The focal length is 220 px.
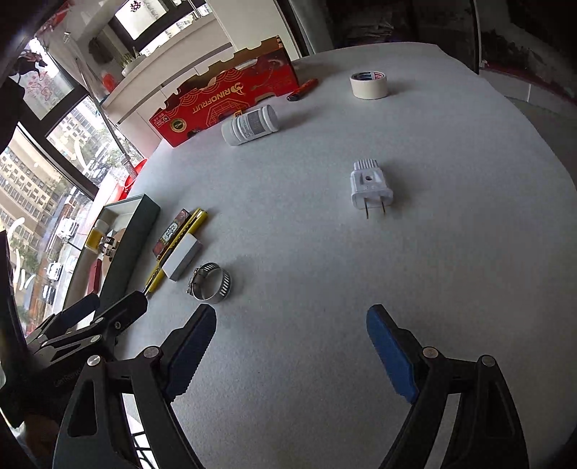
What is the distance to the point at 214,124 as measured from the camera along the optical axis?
0.369 m

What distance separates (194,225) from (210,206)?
0.098 feet

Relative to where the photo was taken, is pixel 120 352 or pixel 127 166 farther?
pixel 127 166

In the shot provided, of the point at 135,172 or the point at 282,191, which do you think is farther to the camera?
the point at 135,172

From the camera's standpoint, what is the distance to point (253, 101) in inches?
13.27

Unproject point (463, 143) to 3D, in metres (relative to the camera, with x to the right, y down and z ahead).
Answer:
(0.182, -0.109, 0.162)

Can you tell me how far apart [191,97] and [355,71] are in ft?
0.993

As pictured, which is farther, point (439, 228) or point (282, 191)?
point (282, 191)

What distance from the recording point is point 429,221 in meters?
0.145

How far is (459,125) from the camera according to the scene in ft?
0.569

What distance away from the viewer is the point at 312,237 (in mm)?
175

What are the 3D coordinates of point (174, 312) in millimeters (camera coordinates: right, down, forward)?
(-114, 64, 190)

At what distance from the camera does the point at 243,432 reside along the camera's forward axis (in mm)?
118

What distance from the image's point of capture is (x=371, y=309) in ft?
0.353

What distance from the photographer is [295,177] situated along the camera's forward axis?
213mm

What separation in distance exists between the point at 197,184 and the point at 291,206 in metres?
0.160

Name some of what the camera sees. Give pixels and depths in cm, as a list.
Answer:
- steel hose clamp (211, 282): 18.9 cm
- white two-pin plug (370, 189): 15.5 cm

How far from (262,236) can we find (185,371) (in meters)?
0.135
